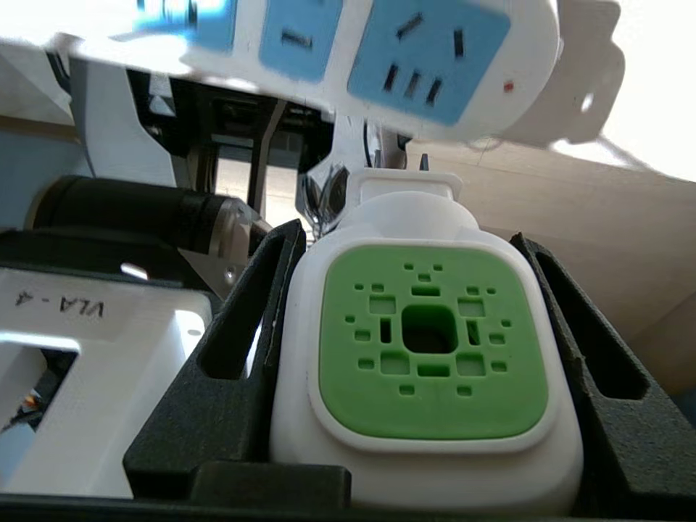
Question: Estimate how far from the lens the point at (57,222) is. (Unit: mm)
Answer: 399 millimeters

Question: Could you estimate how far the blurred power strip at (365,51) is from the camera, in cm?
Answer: 13.0 centimeters

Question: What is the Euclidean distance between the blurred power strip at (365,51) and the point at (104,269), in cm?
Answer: 29.1 centimeters

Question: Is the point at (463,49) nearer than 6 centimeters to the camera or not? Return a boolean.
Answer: false

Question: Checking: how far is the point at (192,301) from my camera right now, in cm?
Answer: 34.5 centimeters

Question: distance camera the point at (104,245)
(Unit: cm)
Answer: 36.5 centimeters

